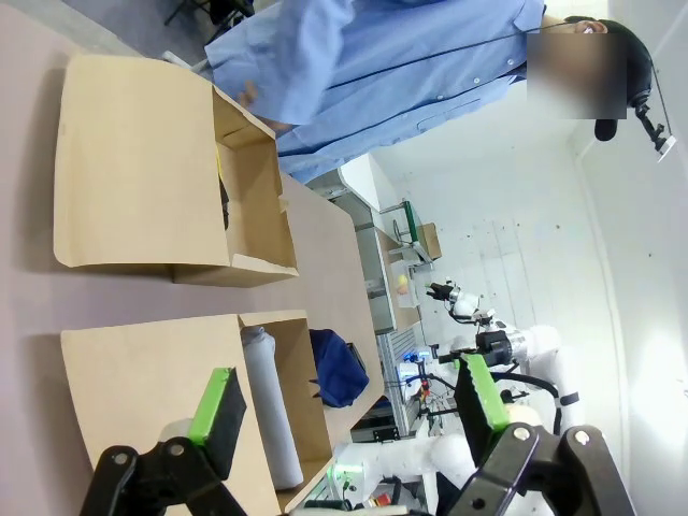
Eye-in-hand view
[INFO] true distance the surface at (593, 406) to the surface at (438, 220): 8 ft.
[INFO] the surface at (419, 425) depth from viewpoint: 8 ft.
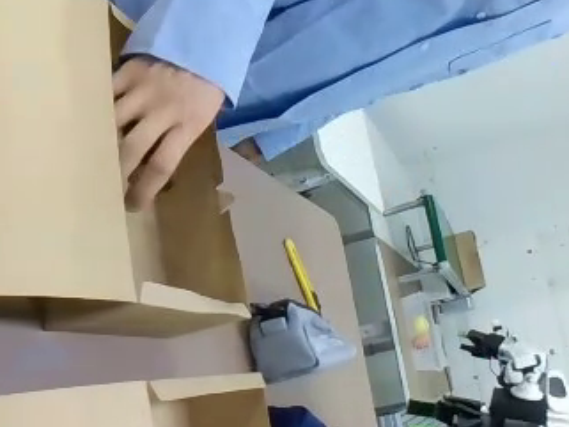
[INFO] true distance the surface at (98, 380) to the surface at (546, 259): 12 ft.
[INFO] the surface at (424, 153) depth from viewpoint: 13 ft.
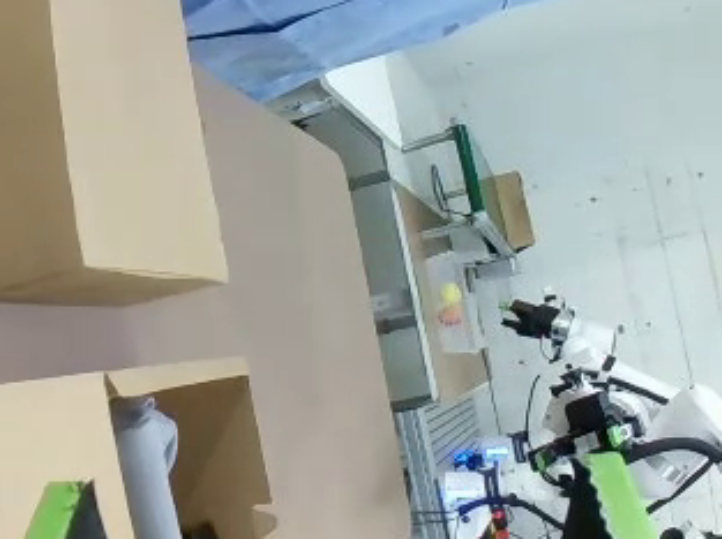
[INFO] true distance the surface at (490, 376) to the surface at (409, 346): 3 ft.
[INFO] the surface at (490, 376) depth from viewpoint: 11 ft.
